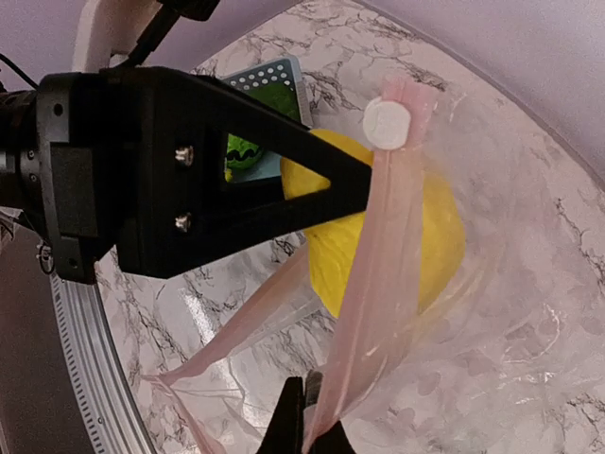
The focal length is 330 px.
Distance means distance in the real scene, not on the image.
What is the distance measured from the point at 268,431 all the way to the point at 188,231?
6.4cm

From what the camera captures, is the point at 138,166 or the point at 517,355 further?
the point at 517,355

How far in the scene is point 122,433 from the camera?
36.9cm

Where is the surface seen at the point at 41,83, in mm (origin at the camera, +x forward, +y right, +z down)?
(65, -70, -39)

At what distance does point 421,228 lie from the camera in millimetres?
103

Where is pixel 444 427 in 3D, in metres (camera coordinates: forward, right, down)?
(0.274, 0.159, 0.215)

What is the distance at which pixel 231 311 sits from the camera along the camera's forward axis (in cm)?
39.5

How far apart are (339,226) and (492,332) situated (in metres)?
0.287

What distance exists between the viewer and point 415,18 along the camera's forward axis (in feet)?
1.592

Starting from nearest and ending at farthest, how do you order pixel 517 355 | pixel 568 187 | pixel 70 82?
pixel 70 82 < pixel 517 355 < pixel 568 187

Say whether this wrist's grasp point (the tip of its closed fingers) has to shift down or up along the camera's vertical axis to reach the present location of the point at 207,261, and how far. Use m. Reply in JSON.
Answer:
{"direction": "up", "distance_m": 0.039}

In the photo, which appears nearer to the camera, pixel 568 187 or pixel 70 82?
pixel 70 82

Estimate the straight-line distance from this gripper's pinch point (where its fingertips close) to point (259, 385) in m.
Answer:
0.291

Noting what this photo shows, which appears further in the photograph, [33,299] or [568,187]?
[33,299]

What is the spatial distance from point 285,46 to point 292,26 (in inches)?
2.70

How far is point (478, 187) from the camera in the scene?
360 mm

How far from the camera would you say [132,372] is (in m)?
0.402

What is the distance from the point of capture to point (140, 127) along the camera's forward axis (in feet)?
0.273

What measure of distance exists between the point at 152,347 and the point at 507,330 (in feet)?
1.480

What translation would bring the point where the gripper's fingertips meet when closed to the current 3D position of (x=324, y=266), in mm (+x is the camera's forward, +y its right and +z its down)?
(32, 11, -35)

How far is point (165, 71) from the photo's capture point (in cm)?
7.8

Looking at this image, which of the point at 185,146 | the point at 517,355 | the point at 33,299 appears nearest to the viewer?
the point at 185,146

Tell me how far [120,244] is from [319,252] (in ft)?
0.240

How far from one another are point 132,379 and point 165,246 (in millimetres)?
421

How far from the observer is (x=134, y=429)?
14.45 inches

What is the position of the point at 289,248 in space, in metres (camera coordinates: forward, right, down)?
(0.404, -0.006, 0.030)

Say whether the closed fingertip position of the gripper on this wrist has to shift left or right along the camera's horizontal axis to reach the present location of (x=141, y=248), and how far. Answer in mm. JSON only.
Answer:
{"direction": "left", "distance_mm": 50}
